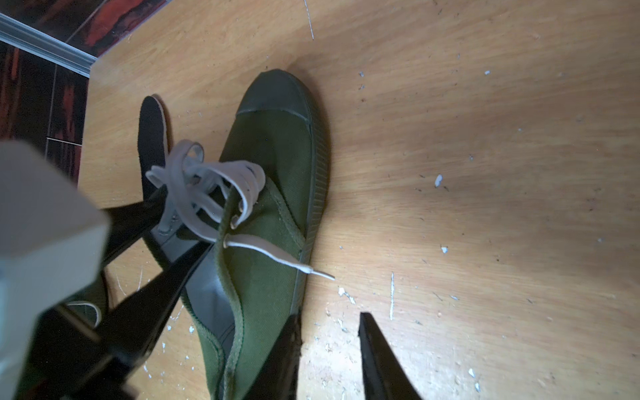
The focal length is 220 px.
What's the left-right separation from the fingertips to the green shoe @ column 245, row 286? No need to be exact. Tell me briefly.
Answer: Something like 6 cm to the left.
Tell me the distance from the viewpoint to the green shoe @ column 245, row 286. No need to be exact. Tell me briefly.
Answer: The depth is 17 cm.
